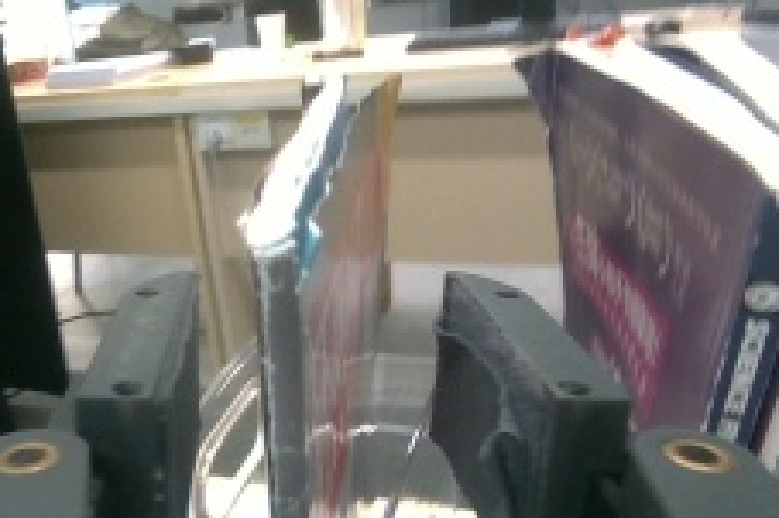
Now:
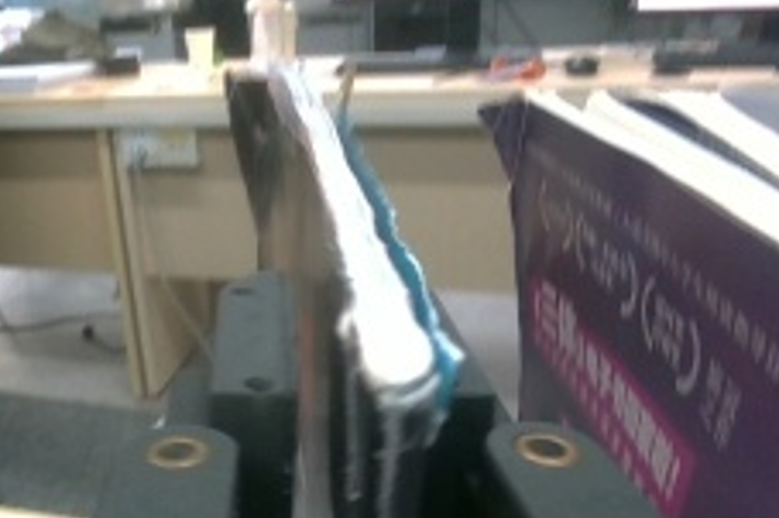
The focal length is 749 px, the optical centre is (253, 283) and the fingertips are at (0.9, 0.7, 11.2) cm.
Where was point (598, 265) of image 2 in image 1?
[610, 188]
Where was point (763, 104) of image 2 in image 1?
out of view
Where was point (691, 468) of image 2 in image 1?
[667, 334]
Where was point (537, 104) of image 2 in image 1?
[565, 53]
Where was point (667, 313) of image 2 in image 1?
[653, 215]
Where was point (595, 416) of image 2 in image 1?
[613, 324]
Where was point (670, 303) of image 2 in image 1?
[654, 206]
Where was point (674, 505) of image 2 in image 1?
[655, 370]
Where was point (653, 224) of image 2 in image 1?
[643, 142]
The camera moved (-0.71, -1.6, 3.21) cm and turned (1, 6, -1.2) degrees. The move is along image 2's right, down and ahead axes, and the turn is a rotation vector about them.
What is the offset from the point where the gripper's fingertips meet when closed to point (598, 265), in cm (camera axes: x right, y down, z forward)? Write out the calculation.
In image 1: (610, 188)
Lens distortion: small
Without the rotation = (610, 188) rotated by (-1, -6, 1.2) degrees = (519, 211)
Parallax in x = 519 - 598 = -79 px
Pixels from centre = 519 - 253 = 266 px
Depth = (focal length * move right - pixels from centre * move ahead) / parallax = (749 * (-0.71) - 266 * 3.21) / (-79) = (-531.79 - 853.86) / (-79) = -1385.65 / (-79) = 17.5 cm
Right of the camera = (x - centre x) * depth / focal length = (598 - 253) * 17.5 / 749 = 8.1 cm
Down from the camera = (y - centre y) * depth / focal length = (265 - 283) * 17.5 / 749 = -0.4 cm
Offset = (right, down, depth) - fingertips = (8.1, -0.4, 17.5) - (0.9, 0.7, 11.2) = (7.2, -1.1, 6.3) cm
If I closed now, would that point be between the fingertips? no
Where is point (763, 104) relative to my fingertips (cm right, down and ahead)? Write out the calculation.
In image 1: out of view, so can't triangulate
Estimated depth ~ 19.8 cm
Right of the camera = (x - centre x) * depth / focal length = (763 - 253) * 19.8 / 749 = 13.5 cm
Down from the camera = (y - centre y) * depth / focal length = (104 - 283) * 19.8 / 749 = -4.7 cm
Offset = (right, down, depth) - fingertips = (13.5, -4.7, 19.8) - (0.9, 0.7, 11.2) = (12.6, -5.4, 8.6) cm
If I closed now, would that point be between the fingertips? no
